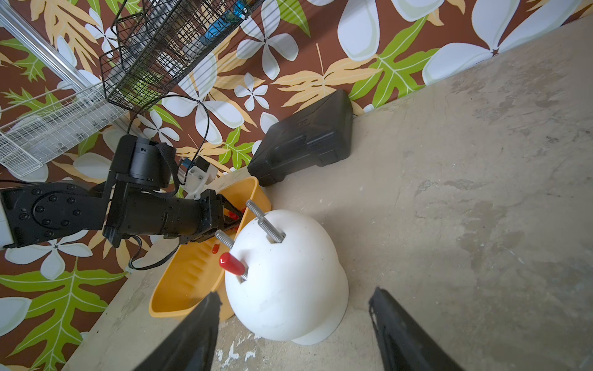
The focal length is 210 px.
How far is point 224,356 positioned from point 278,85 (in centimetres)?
51.5

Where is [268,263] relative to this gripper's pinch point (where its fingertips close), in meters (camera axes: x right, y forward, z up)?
(-0.022, 0.075, -0.009)

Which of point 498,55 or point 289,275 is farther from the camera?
point 498,55

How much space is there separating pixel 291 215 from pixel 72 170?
0.757 m

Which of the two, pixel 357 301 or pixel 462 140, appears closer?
pixel 357 301

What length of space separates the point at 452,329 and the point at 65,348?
0.832 m

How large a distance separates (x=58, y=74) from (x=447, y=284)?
40.20 inches

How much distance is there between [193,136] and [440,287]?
0.749 m

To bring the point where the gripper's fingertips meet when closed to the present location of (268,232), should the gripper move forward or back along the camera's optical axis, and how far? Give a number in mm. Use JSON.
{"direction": "forward", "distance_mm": 80}

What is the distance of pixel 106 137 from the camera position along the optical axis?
685mm

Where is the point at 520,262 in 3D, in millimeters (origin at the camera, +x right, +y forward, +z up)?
(186, 172, -60)

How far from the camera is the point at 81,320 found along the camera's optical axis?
0.551m

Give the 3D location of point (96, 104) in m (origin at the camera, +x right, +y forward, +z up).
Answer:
(-0.524, 0.548, 0.198)

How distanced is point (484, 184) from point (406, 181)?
81mm

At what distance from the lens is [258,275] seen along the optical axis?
0.555ft

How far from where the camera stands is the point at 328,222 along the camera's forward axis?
31.8 cm

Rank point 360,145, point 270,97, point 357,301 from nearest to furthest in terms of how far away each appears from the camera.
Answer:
point 357,301 < point 360,145 < point 270,97

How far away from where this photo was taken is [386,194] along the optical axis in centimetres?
29.1

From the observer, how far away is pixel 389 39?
41.6 centimetres

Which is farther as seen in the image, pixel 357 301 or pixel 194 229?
pixel 194 229

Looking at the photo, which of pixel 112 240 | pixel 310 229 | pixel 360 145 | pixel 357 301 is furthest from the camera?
pixel 360 145

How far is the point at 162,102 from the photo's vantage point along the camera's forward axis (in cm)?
64.6

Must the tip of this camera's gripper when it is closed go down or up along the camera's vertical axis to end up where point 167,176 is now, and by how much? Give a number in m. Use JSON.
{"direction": "up", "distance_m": 0.062}

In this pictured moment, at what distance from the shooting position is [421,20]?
386 mm

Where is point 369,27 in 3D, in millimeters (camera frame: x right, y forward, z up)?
(147, 411, 290)

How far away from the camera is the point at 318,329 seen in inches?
7.98

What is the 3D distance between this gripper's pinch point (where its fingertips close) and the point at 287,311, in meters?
0.082
